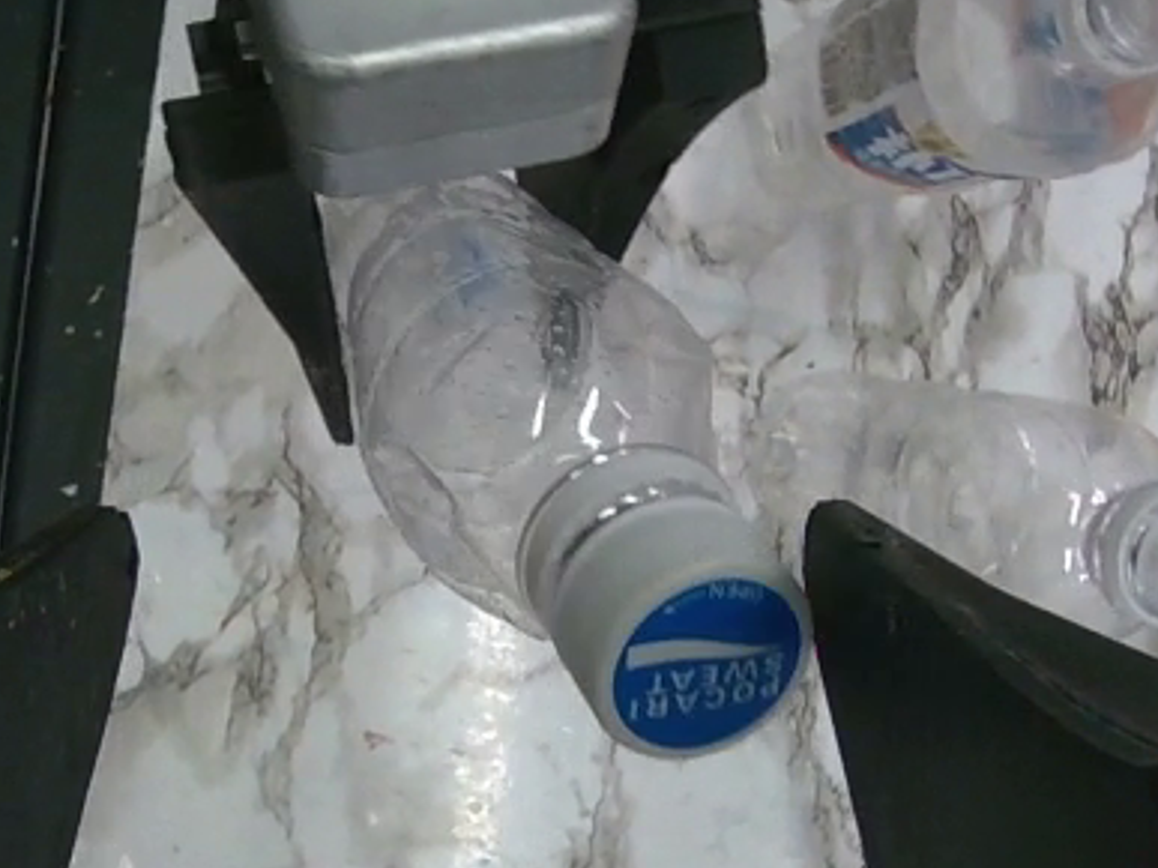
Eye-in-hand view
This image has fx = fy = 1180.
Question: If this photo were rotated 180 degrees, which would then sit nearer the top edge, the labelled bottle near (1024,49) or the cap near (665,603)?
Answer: the cap

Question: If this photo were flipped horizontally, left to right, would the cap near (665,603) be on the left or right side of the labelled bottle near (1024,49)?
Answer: right

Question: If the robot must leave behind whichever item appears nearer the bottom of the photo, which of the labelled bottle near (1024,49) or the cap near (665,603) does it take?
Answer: the labelled bottle

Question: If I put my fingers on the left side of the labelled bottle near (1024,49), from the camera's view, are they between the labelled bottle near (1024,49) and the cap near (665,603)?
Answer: yes

